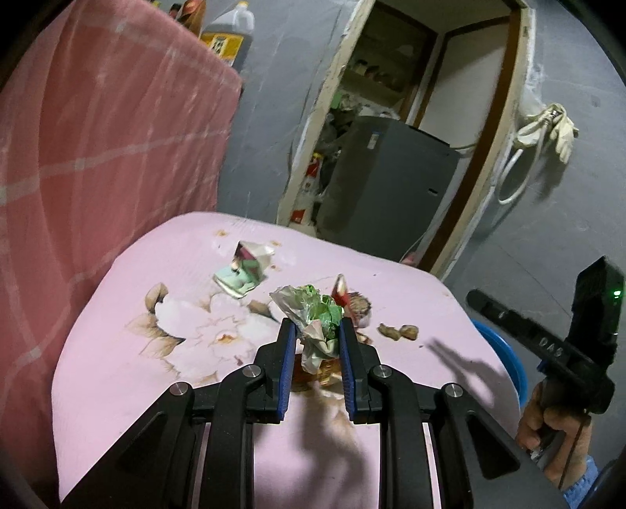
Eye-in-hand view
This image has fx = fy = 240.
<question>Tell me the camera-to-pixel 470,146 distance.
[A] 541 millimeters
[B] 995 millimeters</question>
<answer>[B] 995 millimeters</answer>
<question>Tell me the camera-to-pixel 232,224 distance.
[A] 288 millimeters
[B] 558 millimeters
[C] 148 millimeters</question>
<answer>[A] 288 millimeters</answer>
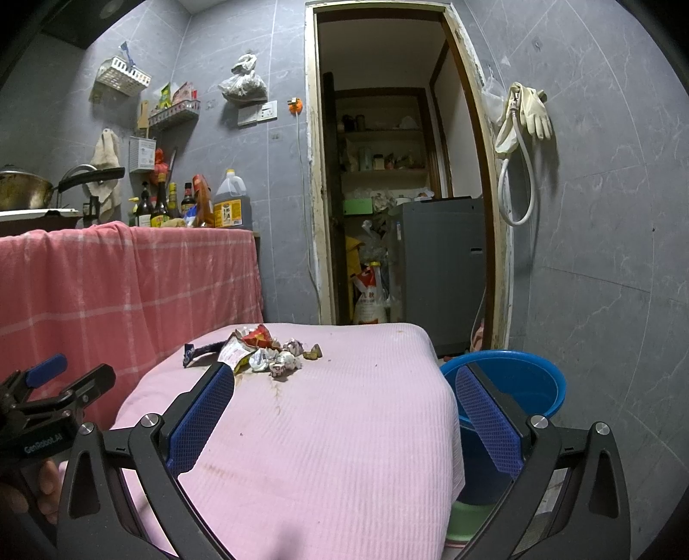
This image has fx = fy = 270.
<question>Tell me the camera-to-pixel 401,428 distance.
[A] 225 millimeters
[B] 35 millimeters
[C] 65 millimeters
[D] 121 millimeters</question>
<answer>[A] 225 millimeters</answer>
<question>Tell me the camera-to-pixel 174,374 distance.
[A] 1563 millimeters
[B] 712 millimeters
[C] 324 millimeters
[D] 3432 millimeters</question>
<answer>[C] 324 millimeters</answer>
